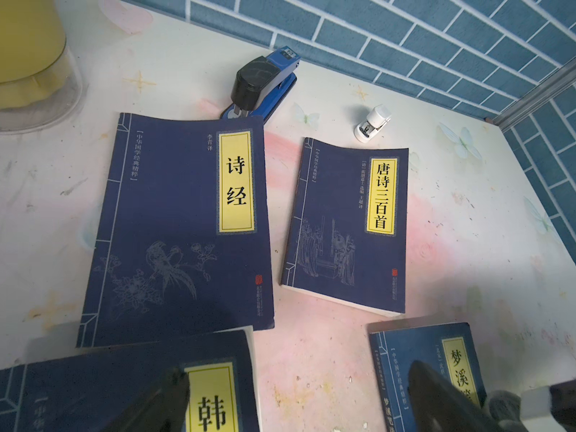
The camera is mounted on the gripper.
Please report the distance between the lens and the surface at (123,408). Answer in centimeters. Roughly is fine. About 13 cm from the camera.
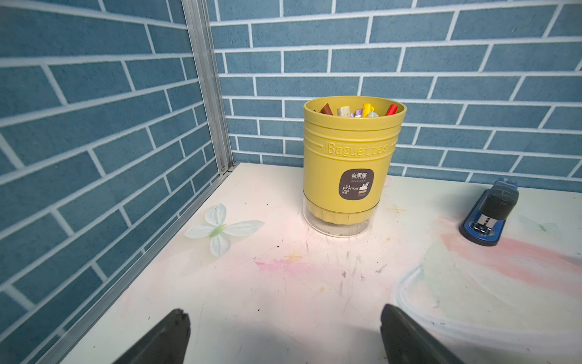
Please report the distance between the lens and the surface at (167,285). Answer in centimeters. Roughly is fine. About 24 cm from the camera.
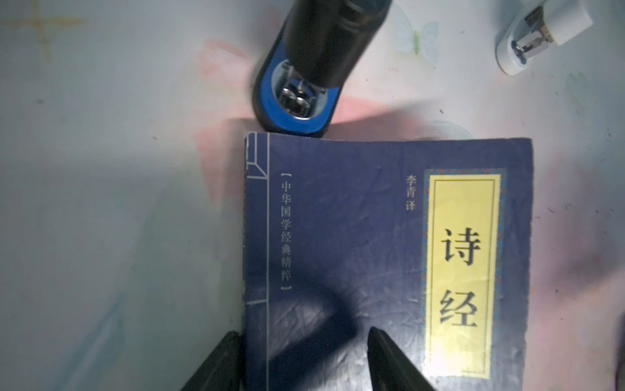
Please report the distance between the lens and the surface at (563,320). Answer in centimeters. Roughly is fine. About 17 cm from the camera.
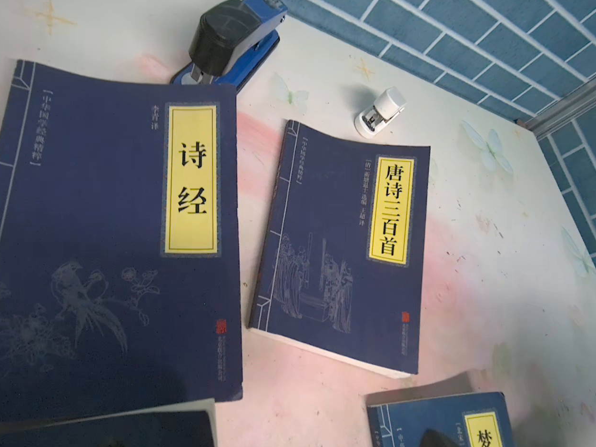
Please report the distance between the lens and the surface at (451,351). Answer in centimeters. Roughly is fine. About 29 cm from the camera.
